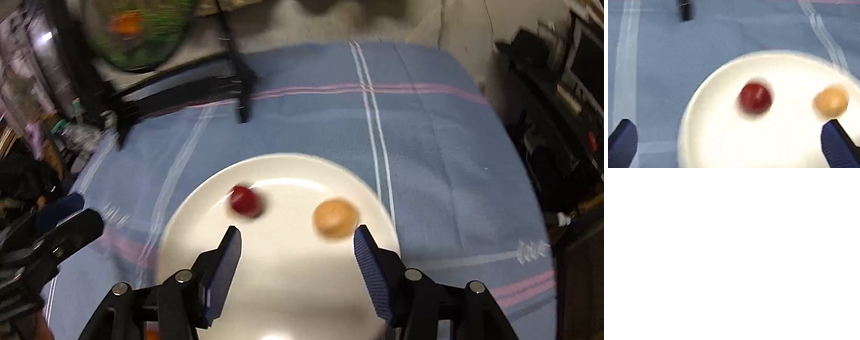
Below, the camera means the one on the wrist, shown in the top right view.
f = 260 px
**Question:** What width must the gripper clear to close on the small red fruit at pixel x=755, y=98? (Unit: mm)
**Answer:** 38

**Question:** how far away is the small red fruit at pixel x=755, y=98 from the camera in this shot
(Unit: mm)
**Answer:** 273

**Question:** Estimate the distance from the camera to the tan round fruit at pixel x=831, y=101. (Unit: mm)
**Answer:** 296

